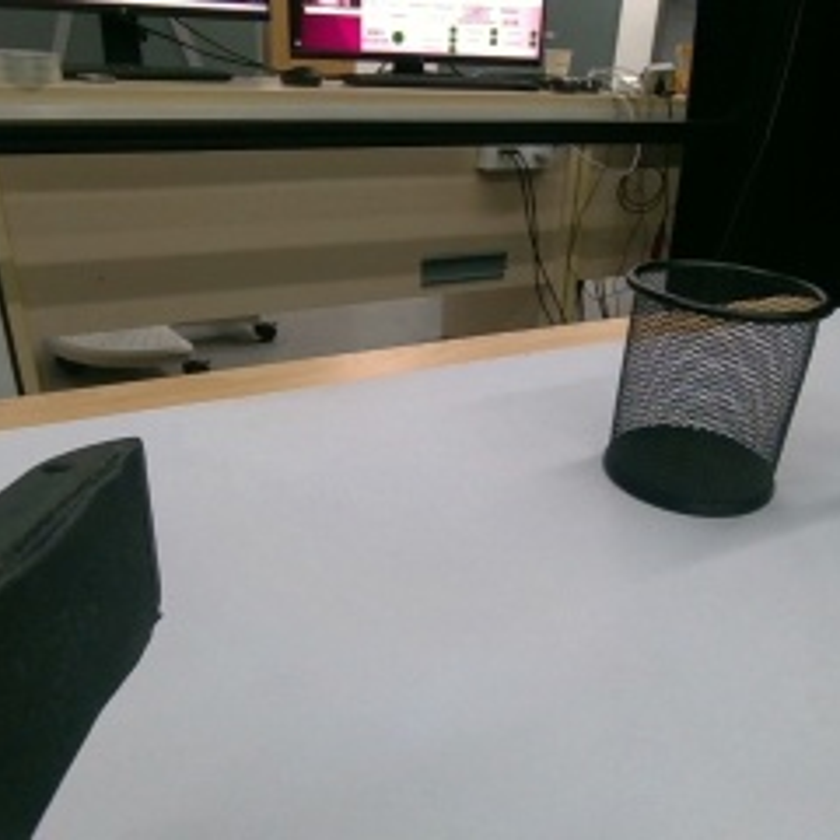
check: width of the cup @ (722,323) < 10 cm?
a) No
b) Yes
b
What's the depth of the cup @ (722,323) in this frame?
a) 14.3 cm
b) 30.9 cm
b
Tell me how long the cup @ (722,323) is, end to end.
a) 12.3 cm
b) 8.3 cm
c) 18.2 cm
a
